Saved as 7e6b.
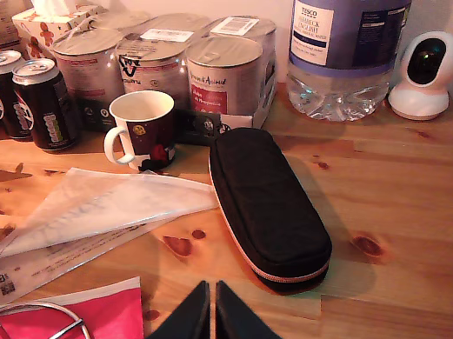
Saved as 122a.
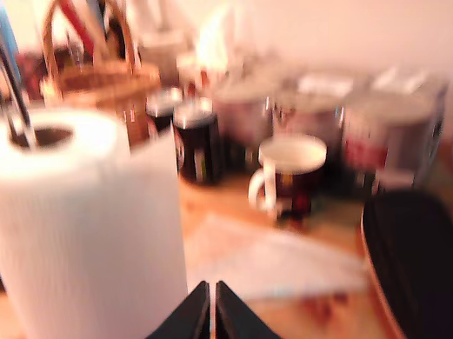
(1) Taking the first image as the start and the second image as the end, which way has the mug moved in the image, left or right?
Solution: right
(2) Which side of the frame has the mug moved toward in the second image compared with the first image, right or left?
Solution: right
